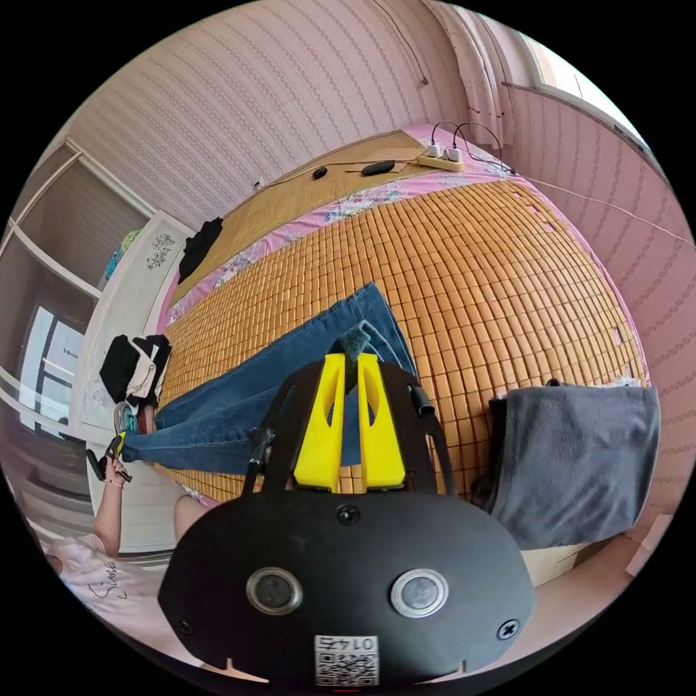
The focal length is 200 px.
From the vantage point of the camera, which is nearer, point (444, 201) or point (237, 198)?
point (444, 201)

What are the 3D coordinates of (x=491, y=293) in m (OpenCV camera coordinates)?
(0.310, -0.133, 0.370)

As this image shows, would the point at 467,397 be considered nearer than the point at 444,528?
No

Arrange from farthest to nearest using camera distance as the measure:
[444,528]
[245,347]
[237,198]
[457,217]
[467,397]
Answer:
1. [237,198]
2. [245,347]
3. [457,217]
4. [467,397]
5. [444,528]

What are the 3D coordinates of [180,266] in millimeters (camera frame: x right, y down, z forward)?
(-1496, -787, 1342)

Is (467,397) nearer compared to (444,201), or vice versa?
(467,397)

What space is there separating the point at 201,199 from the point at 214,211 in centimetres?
19.5

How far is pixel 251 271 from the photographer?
794mm

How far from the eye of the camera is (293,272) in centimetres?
65.6

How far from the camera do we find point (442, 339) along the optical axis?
384mm

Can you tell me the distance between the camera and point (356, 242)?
0.59 m

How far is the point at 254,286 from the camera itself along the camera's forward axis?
0.74 m

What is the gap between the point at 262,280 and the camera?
2.376ft

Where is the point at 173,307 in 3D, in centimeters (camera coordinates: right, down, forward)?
(-135.3, -37.3, 120.9)

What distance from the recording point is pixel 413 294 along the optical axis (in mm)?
445

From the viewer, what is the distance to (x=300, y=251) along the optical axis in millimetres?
691

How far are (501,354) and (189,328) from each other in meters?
1.30

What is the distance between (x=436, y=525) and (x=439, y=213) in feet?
2.32

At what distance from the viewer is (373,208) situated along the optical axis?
62.3 cm

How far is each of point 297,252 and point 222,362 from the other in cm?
49.3

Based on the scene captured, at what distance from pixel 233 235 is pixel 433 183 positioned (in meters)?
1.23

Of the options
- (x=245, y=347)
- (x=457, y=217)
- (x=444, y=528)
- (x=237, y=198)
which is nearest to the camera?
(x=444, y=528)

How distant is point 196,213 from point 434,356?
2.44 m
